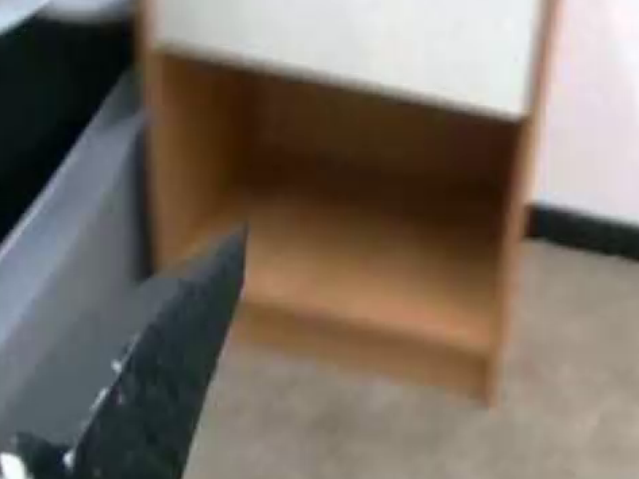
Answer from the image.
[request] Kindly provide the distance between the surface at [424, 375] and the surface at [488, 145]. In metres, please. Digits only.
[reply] 0.297
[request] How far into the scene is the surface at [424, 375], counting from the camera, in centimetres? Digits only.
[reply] 76.7
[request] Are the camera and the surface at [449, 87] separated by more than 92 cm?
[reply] nope
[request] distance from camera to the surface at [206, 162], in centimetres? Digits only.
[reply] 83.2
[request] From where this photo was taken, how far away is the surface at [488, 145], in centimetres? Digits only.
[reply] 92.4
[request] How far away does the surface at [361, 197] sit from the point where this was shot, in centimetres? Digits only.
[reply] 92.3
